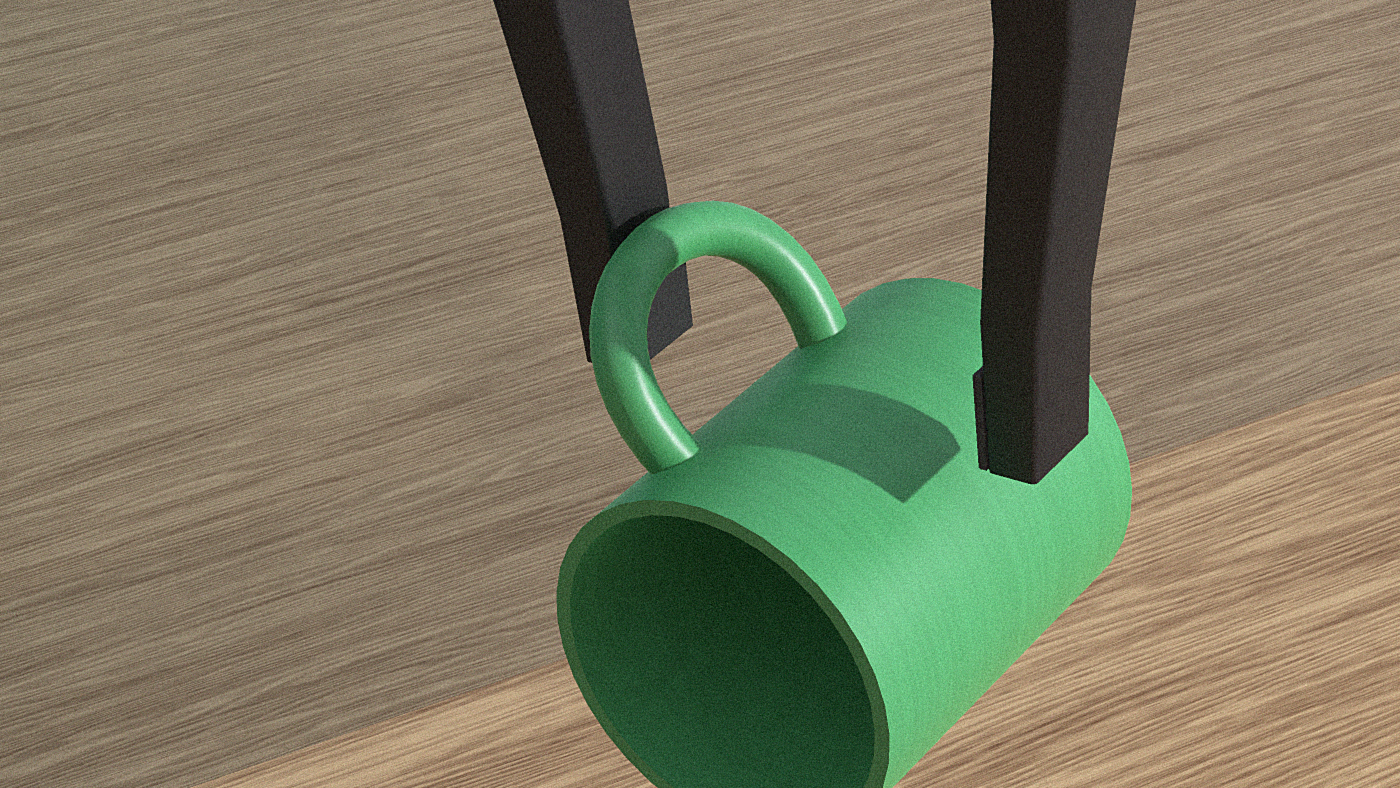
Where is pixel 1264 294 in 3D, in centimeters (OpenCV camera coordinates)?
(43.5, -7.7, 268.0)

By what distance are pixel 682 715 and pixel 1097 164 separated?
13.9 centimetres

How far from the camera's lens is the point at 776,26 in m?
3.248

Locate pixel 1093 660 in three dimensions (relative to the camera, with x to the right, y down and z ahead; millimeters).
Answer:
(120, 81, 1061)

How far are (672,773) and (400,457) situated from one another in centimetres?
190.9

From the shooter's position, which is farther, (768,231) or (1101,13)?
(768,231)

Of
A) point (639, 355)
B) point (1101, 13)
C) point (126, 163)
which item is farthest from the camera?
point (126, 163)

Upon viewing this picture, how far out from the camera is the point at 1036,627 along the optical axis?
0.623m

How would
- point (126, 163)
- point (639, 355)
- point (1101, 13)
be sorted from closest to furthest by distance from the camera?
point (1101, 13), point (639, 355), point (126, 163)

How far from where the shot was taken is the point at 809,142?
9.833 ft

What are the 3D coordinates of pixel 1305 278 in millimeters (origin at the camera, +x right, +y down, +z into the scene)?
(471, -90, 2701)

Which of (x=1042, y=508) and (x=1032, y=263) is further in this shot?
(x=1042, y=508)

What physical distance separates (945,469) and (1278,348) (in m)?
2.034

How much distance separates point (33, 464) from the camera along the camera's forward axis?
2.544 metres

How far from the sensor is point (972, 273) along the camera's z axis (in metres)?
2.744

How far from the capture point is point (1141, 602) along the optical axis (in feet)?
3.577

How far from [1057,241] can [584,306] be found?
10.4 centimetres

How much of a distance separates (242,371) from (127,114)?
1.845ft

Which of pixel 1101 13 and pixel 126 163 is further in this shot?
pixel 126 163

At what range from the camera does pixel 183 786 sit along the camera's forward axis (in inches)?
84.60

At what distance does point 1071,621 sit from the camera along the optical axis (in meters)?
1.083

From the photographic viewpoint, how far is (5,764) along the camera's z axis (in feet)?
7.162

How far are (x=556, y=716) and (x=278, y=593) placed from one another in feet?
4.356
